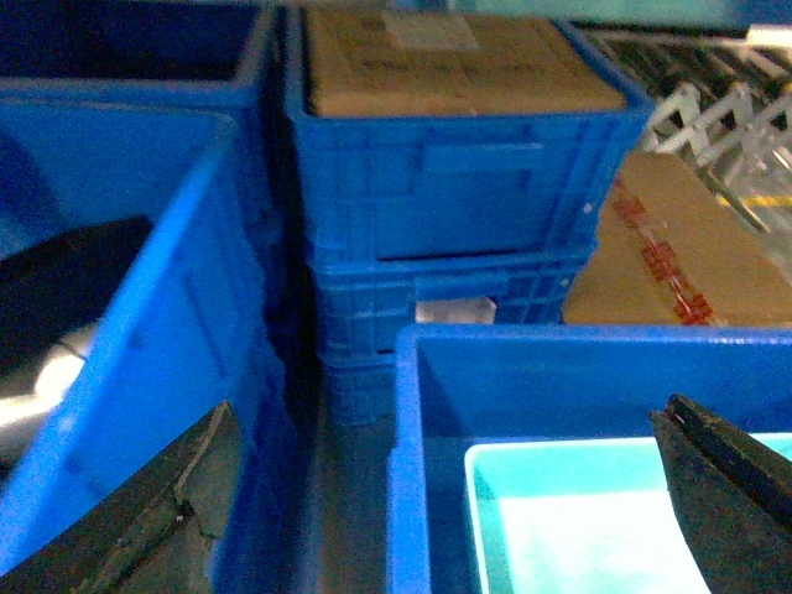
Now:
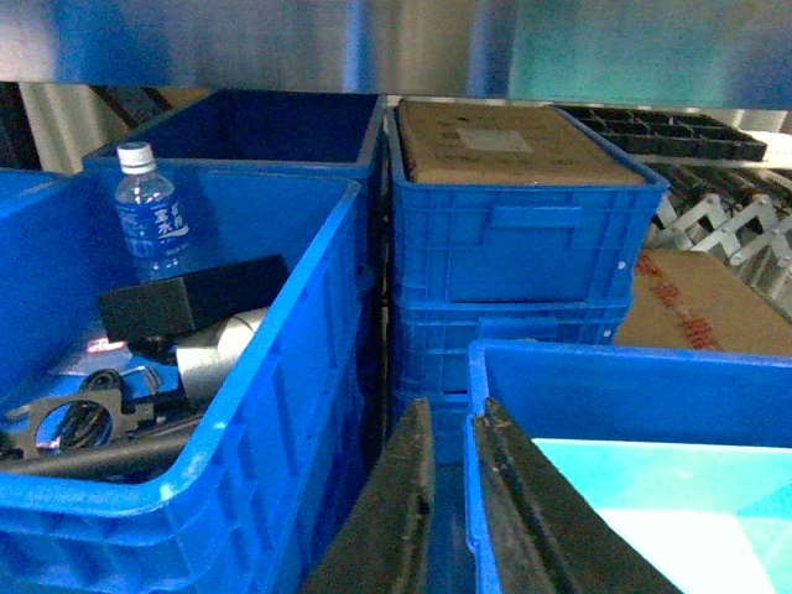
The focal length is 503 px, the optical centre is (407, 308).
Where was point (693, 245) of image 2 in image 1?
[659, 144]
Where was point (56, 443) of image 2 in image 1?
out of view
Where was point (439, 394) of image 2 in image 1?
[373, 355]
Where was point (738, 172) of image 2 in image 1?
[715, 52]
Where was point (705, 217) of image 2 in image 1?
[677, 111]
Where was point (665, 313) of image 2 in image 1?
[627, 236]
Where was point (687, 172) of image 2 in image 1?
[660, 53]
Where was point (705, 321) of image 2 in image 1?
[670, 244]
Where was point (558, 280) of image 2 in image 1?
[510, 229]
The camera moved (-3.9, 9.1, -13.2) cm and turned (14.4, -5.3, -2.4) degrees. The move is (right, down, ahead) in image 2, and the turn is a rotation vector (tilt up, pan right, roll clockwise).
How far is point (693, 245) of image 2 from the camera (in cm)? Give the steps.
Match in image 1: (659, 144)
Lens distortion: small
With the camera's turn undone = (659, 144) rotated by (-14.4, 5.3, 2.4) degrees = (711, 283)
Disparity in y = 283 - 245 = 38 px
Pixels from centre = 283 - 308 = -25 px
Depth = (focal length * move down - pixels from centre * move ahead) / disparity = (503 * 9.1 - (-25) * (-13.2)) / 38 = (4577.3 - 330) / 38 = 4247.3 / 38 = 111.8 cm
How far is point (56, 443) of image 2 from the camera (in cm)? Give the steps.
Match in image 1: out of view, so can't triangulate
Depth: about 44.5 cm
